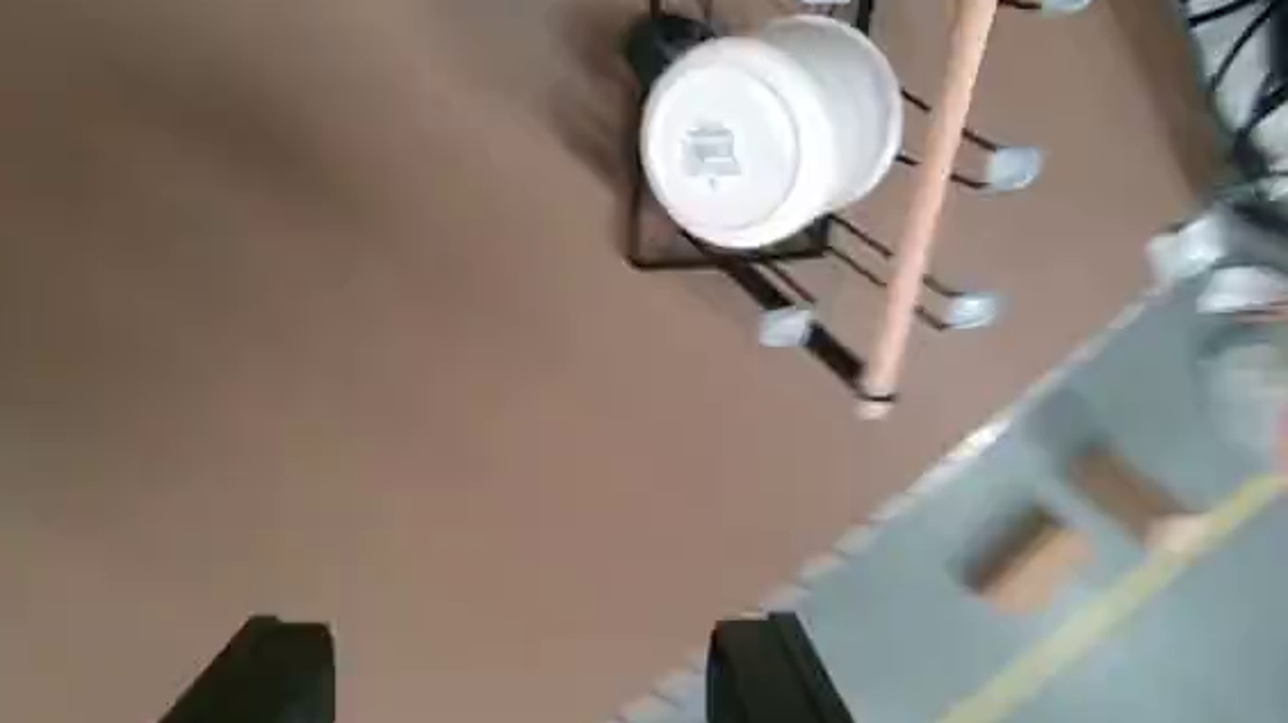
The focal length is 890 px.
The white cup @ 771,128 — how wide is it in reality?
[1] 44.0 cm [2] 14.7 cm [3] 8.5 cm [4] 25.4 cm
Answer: 3
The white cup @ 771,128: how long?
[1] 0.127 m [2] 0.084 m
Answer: 1
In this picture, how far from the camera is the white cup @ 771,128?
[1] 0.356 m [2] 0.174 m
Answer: 1
